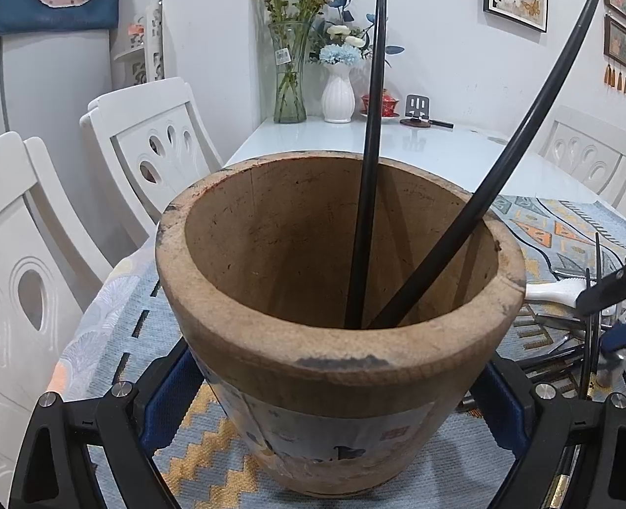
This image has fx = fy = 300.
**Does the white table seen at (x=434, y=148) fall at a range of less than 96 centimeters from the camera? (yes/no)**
Yes

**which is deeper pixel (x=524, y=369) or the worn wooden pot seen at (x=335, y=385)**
pixel (x=524, y=369)

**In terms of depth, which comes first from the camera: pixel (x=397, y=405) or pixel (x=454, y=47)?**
pixel (x=397, y=405)

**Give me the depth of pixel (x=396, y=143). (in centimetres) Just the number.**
63.0

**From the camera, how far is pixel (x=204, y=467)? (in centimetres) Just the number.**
11.9

